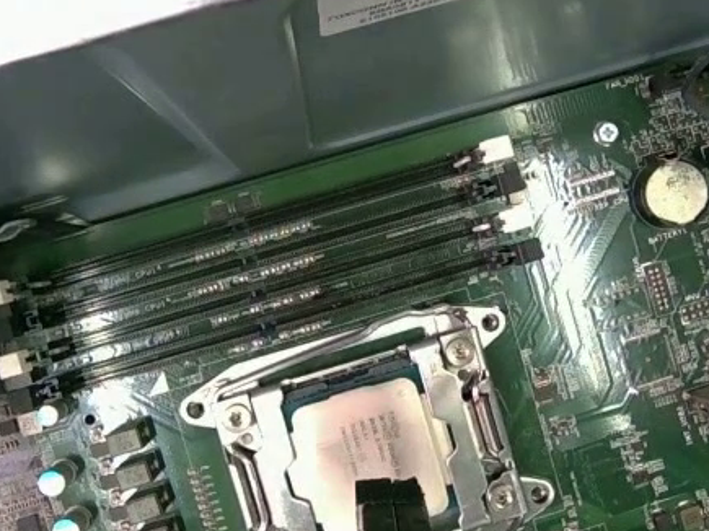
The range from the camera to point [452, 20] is 4 in.
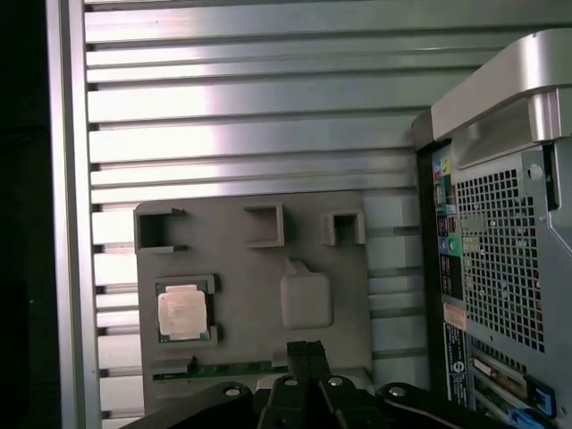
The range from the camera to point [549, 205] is 8 in.
